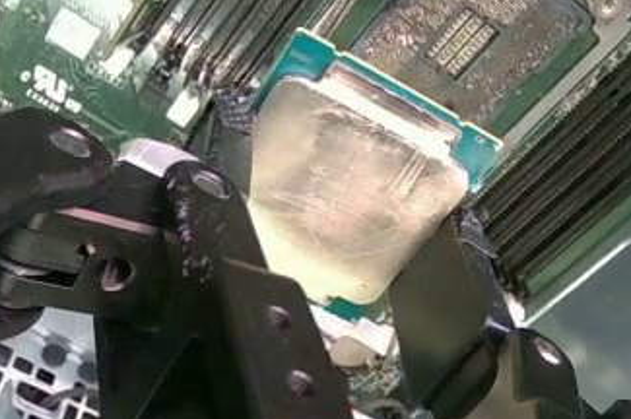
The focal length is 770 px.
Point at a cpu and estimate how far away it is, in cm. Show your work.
Location: (360, 173)
Edges: (251, 130), (429, 233)
Span in pixels = √((429 − 251)² + (233 − 130)²) = 206 px
Real span ≈ 4.0 cm
Depth = focal length × real span ÷ span in pixels = 770 × 4.0 ÷ 206 = 15.0 cm
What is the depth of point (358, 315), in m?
0.17
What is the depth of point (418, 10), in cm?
22.3
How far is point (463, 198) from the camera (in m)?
0.15
